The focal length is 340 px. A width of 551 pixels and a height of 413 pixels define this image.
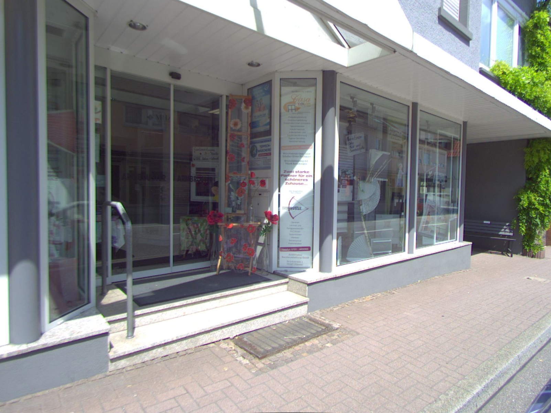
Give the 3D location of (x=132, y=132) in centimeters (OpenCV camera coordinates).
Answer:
(-290, -145, 707)

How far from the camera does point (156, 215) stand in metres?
6.82

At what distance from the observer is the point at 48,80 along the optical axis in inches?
97.7

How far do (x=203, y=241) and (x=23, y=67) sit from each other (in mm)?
3189

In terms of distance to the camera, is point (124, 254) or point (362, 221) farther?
point (362, 221)

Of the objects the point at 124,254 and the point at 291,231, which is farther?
the point at 124,254

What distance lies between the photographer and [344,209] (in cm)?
554

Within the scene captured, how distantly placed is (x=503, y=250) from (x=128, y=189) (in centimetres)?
961

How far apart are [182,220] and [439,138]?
5154 millimetres

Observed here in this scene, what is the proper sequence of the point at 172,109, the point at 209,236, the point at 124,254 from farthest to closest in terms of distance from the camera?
the point at 124,254 > the point at 209,236 > the point at 172,109

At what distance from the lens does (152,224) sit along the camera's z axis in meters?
7.02

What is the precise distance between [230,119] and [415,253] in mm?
3616

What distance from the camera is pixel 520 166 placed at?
881cm

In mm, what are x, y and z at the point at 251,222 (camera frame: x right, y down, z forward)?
(-312, 207, 4485)

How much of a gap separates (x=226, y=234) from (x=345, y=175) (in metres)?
2.06

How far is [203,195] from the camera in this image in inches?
216

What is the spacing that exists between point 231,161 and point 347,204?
2.18 metres

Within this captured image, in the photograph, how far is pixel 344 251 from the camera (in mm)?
5748

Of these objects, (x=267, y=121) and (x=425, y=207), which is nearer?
(x=267, y=121)

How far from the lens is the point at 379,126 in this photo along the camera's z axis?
5.86 m

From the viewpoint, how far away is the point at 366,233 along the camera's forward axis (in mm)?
5254

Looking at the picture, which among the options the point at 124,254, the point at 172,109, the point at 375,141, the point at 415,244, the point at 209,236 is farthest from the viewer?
the point at 415,244

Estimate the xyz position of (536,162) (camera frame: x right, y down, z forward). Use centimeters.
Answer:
(677, -109, 854)
